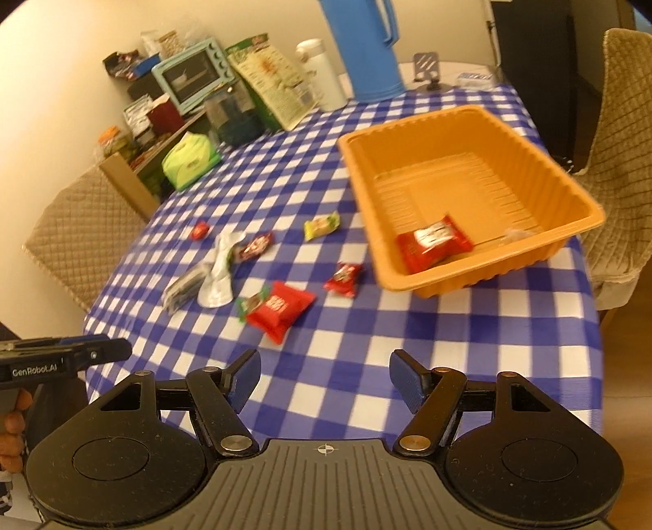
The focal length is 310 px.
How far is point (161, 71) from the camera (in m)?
0.96
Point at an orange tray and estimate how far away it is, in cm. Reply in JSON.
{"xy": [481, 118], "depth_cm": 33.4}
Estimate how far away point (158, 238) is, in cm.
55.7
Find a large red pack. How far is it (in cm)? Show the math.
Location: (281, 310)
Opposite edges: (267, 297), (295, 319)
Size in the image = √((295 − 267)² + (319 − 297)²) = 36 px
True size ≈ 3.5 cm
Depth = focal length × true size / size in the image = 310 × 3.5 / 36 = 30.1 cm
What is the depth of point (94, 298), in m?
0.92
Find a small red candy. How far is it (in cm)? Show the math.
Location: (344, 277)
Opposite edges: (339, 294), (346, 263)
Size in the image = √((346 − 339)² + (294 − 263)²) = 32 px
True size ≈ 3.2 cm
Depth = focal length × true size / size in the image = 310 × 3.2 / 32 = 31.0 cm
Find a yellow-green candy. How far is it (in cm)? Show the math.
Location: (321, 225)
Opposite edges: (304, 231), (340, 219)
Size in the image = √((340 − 304)² + (231 − 219)²) = 38 px
True size ≈ 4.9 cm
Depth = focal length × true size / size in the image = 310 × 4.9 / 38 = 40.0 cm
